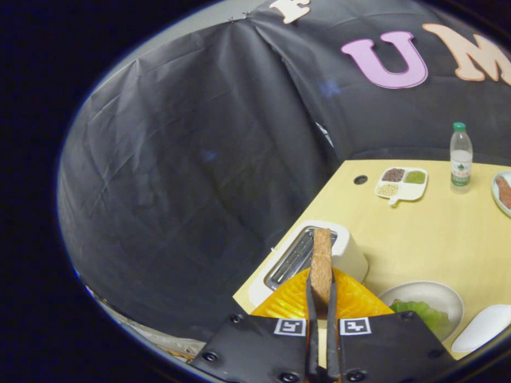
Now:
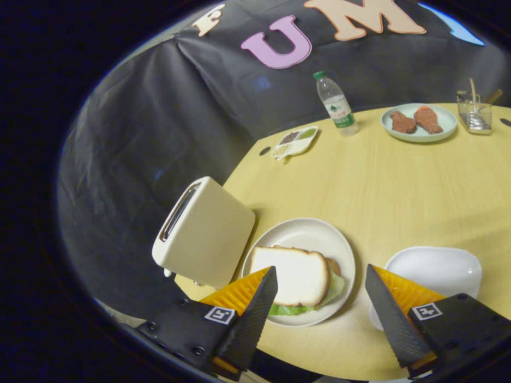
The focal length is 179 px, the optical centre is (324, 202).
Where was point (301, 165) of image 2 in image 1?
[414, 215]
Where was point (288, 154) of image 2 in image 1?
[399, 198]
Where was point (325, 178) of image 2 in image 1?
[443, 242]
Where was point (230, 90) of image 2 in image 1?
[325, 98]
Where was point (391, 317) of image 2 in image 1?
on the gripper
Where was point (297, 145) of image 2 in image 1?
[407, 189]
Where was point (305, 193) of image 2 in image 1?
[423, 253]
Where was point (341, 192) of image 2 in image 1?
[457, 261]
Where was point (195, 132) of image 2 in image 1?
[276, 136]
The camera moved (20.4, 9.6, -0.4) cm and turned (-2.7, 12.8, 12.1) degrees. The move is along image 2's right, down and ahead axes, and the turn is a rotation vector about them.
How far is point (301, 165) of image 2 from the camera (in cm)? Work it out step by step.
In image 1: (414, 215)
Lens distortion: too large to triangulate
Depth ≈ 47.4 cm
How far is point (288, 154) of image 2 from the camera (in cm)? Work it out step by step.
In image 1: (399, 198)
Lens distortion: too large to triangulate
Depth ≈ 52.5 cm
